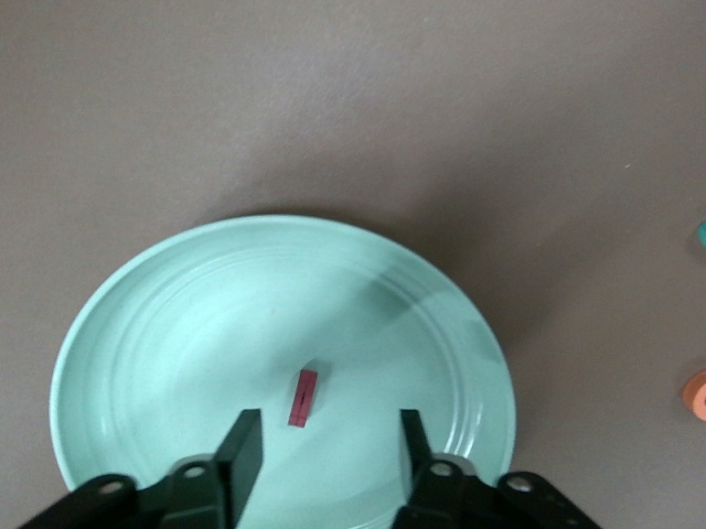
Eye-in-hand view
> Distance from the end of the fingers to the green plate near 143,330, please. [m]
~0.091 m
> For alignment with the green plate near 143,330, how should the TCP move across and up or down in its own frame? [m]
left: 0.081 m / up: 0.034 m
